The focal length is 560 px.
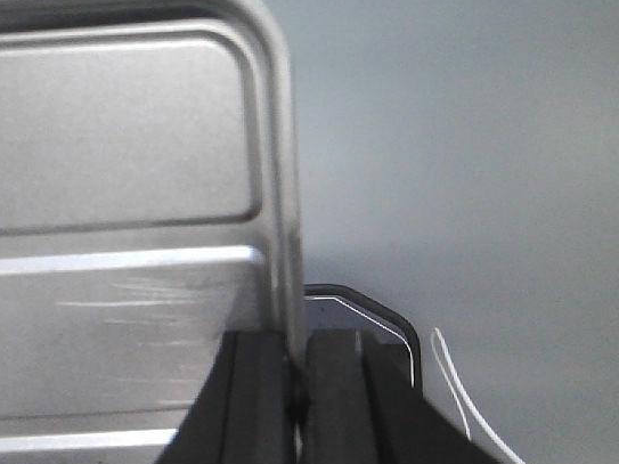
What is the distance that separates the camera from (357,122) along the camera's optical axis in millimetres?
935

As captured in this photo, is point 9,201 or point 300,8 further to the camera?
point 300,8

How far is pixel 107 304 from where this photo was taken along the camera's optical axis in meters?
0.127

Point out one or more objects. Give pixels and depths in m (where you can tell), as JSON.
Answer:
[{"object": "thin white cable", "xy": [482, 425]}, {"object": "tray", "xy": [98, 155], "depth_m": 0.117}]

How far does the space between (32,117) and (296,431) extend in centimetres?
8.2

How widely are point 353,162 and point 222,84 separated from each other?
83.9 cm

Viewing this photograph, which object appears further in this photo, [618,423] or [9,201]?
[618,423]

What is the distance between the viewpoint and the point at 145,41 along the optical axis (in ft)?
0.378

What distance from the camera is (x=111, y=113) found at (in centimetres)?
11.7

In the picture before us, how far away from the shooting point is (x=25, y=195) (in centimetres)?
11.8

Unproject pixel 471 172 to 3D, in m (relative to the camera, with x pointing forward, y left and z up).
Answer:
(0.892, -0.254, 0.094)

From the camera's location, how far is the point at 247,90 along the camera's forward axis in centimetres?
11.9

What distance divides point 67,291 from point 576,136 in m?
0.986

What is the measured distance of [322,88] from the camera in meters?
1.023

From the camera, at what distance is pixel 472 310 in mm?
956

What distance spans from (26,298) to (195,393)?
0.146 feet

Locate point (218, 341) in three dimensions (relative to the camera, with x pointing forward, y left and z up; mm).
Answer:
(131, 21, -25)

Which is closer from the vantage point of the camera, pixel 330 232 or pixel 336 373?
pixel 336 373
